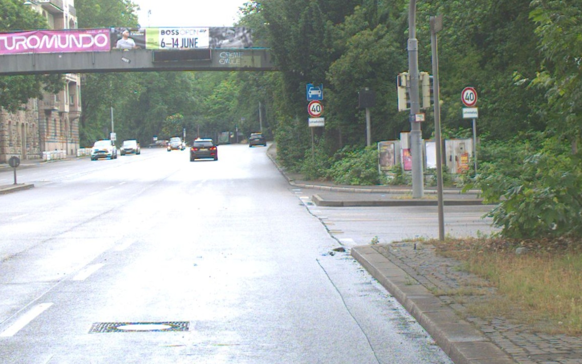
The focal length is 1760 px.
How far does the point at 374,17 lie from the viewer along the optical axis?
62.1m

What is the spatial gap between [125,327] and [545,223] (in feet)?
25.3

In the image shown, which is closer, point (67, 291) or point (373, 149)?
point (67, 291)

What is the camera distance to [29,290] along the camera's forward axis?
1870cm

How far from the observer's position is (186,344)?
1347 centimetres

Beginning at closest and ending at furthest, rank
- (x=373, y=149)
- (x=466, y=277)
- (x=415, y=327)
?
(x=415, y=327) < (x=466, y=277) < (x=373, y=149)

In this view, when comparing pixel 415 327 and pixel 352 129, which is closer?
pixel 415 327

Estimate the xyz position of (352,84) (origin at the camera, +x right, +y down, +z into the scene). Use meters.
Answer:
(2.13, -3.40, 61.41)

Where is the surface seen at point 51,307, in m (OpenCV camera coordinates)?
(-2.27, 1.18, 16.63)

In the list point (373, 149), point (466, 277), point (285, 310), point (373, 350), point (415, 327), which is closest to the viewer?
point (373, 350)

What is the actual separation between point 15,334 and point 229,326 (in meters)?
1.76

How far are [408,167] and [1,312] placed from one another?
40.7 m

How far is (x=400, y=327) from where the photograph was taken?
14335mm

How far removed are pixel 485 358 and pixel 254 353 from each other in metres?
2.06

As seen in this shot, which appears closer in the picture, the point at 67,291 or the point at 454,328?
the point at 454,328

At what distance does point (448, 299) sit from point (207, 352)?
10.9 ft

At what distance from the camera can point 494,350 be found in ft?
39.0

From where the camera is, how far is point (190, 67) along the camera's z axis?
7630cm

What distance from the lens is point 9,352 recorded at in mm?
12984

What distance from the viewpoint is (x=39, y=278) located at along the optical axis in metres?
20.2

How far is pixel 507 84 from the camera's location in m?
56.9

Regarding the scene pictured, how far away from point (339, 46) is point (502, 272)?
45.0 m

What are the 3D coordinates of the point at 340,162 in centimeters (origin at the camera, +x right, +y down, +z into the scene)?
(175, -68, 6242)
